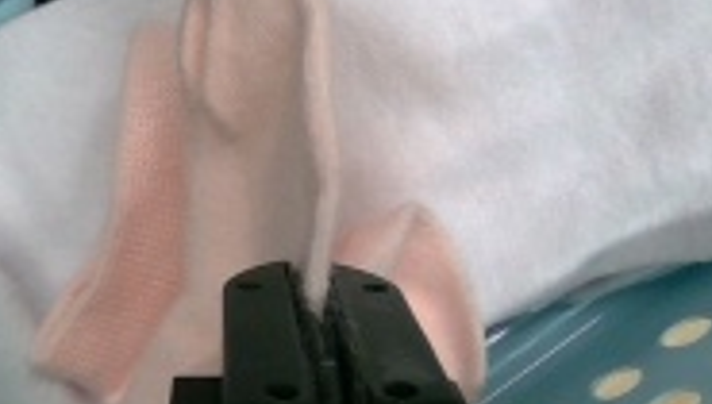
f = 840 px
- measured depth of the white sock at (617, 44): 142 mm
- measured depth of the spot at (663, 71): 143 mm
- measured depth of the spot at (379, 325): 96 mm
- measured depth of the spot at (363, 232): 139 mm
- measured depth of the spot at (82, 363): 135 mm
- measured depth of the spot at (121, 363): 135 mm
